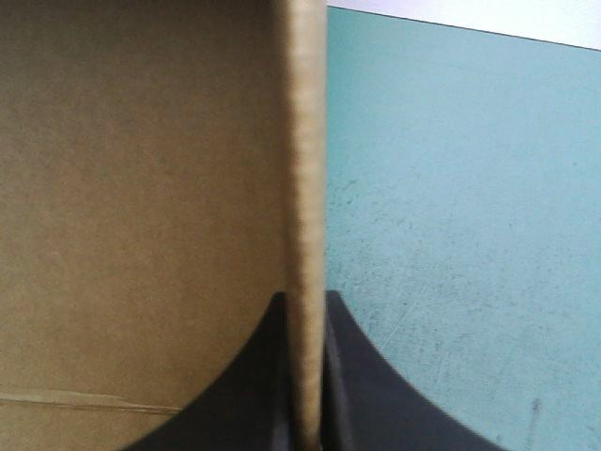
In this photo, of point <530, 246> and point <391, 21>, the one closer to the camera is point <530, 246>.
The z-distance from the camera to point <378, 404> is 71 millimetres.
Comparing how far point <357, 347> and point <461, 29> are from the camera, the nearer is point <357, 347>.
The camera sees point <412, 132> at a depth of 460 millimetres.
